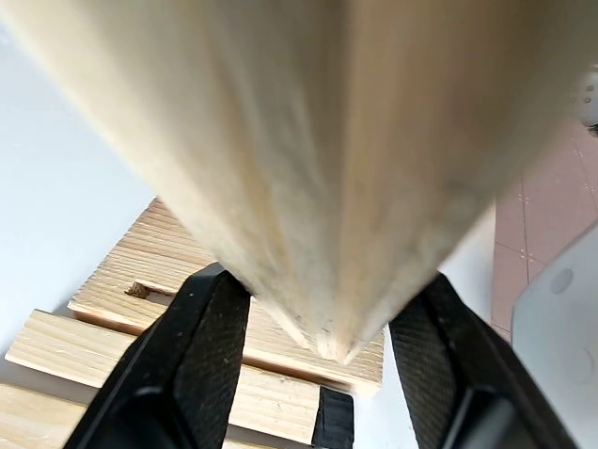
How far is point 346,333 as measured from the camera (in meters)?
0.077

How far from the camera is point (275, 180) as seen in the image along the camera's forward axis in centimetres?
6.3

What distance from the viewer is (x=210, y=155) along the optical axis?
0.217 ft

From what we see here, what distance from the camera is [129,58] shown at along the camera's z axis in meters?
0.072

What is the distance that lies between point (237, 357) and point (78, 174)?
0.353 metres

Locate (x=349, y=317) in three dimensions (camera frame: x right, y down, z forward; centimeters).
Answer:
(1.3, 2.4, 7.3)

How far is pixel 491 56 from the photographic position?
0.061 m

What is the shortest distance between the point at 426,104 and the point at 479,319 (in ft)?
0.154

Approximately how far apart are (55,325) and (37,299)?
0.047 meters

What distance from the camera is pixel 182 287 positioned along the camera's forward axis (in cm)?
7.0

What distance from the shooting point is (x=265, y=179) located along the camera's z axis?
63mm

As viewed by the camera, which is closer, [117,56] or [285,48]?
[285,48]

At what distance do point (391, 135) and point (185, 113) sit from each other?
0.044 meters

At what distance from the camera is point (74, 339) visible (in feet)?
0.658

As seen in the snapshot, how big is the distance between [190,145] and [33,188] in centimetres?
34.7

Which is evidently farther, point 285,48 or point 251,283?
point 251,283

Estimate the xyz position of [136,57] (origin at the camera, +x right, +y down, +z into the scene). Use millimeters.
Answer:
(-38, -39, 70)

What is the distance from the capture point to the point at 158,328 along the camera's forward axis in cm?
6.0

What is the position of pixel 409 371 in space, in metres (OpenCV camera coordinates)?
(0.028, 0.037, 0.069)

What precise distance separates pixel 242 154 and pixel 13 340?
10.38 inches
